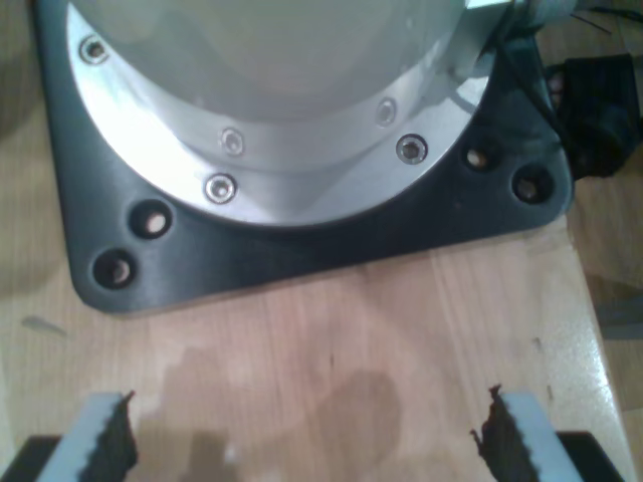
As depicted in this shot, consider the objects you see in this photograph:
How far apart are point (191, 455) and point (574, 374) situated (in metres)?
0.112

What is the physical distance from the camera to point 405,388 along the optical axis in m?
0.177

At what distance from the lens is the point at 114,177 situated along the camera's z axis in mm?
180

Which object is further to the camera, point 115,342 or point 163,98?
point 115,342

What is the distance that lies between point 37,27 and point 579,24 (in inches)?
39.38

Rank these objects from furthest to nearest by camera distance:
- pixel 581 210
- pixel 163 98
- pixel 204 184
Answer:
pixel 581 210 > pixel 204 184 > pixel 163 98

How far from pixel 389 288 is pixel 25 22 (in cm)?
14.0

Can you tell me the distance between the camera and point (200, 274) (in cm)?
17.7

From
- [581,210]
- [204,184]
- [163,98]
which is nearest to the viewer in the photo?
[163,98]

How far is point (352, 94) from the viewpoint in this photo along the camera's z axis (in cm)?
13.6

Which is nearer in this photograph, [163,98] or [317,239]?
[163,98]

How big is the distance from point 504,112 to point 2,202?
152mm

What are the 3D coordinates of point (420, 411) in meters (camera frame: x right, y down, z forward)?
(0.028, 0.047, 0.176)

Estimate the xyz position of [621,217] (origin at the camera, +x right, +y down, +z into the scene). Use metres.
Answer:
(0.446, -0.042, 0.924)

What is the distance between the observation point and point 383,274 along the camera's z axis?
0.181 metres

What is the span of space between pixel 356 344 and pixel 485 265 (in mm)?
45

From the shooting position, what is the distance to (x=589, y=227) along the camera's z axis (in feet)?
3.026

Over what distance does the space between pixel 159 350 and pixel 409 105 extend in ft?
0.324

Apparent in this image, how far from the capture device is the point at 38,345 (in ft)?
0.582

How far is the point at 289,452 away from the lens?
174 millimetres

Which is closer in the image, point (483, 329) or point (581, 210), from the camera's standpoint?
point (483, 329)

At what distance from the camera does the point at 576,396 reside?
177mm

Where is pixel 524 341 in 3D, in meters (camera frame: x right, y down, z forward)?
(0.059, 0.028, 0.179)
